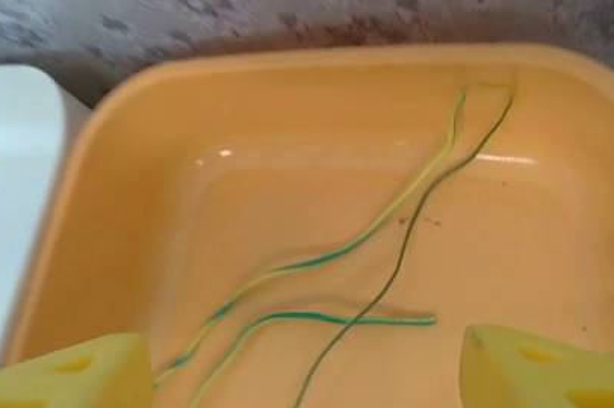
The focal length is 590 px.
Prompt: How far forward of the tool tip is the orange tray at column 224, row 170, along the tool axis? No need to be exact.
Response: ~21 cm

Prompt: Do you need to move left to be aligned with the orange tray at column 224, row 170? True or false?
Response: True

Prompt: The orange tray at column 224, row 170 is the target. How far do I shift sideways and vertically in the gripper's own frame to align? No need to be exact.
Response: Left by 4 cm; down by 8 cm

